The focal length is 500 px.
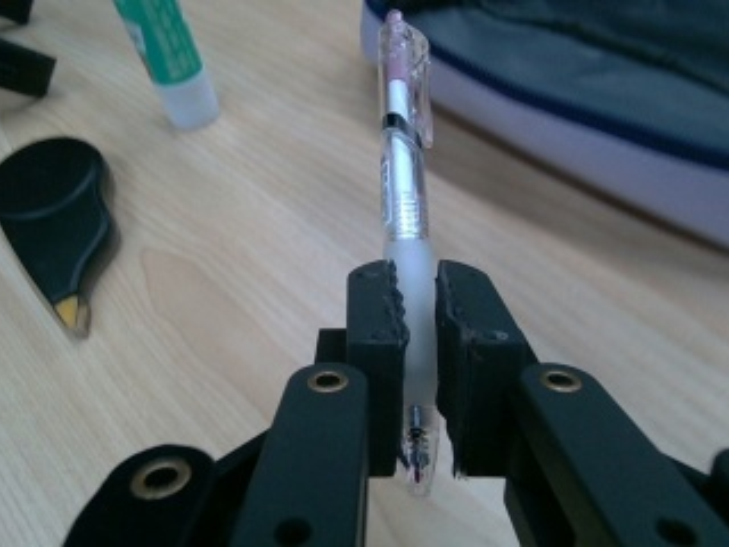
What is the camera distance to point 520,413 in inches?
2.76

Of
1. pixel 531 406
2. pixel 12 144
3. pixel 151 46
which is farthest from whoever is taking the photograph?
pixel 12 144

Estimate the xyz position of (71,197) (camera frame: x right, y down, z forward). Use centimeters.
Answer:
(-12.0, -3.1, 20.4)

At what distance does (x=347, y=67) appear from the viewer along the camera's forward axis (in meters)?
0.27

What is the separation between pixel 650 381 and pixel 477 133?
0.13m

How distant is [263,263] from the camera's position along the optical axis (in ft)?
0.64

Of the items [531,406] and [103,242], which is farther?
[103,242]

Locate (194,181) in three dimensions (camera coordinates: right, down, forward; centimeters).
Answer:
(-7.7, -4.2, 22.6)

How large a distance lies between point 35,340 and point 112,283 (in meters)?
0.03

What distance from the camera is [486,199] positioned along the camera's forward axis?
0.20m

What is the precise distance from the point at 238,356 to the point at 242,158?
4.01 inches

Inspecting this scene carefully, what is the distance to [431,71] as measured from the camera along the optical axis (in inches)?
7.99

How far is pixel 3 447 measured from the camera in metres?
0.16

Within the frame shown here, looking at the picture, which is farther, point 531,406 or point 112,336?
point 112,336

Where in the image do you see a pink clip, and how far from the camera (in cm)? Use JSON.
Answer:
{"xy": [399, 172], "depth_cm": 12.2}

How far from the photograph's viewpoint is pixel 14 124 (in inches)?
10.34

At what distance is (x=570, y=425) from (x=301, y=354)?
0.12 m

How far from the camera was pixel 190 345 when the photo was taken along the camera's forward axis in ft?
0.58
